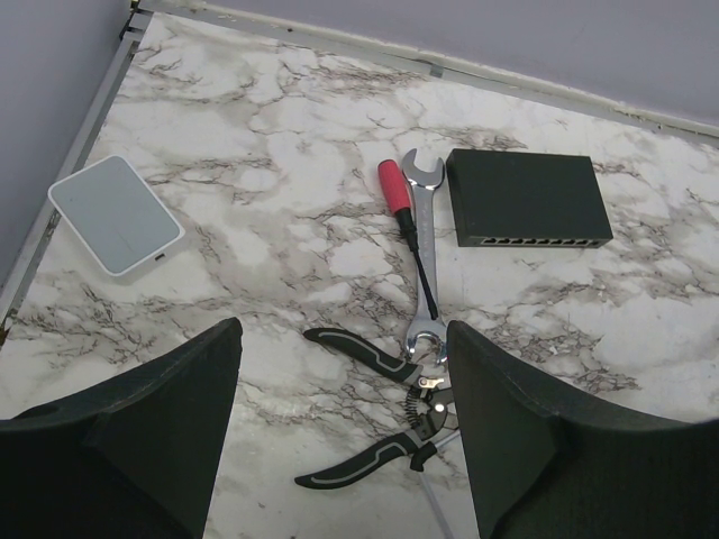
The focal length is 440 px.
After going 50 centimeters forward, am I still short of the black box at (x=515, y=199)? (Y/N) N
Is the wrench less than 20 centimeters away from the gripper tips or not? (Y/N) N
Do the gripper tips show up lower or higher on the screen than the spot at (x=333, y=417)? In the image, the gripper tips appear higher than the spot at (x=333, y=417).
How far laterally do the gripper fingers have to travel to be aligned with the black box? From here, 16 centimeters right.
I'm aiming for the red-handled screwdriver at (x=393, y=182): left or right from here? For the red-handled screwdriver, it's right.
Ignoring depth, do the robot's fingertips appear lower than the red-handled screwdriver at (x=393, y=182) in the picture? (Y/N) Y.
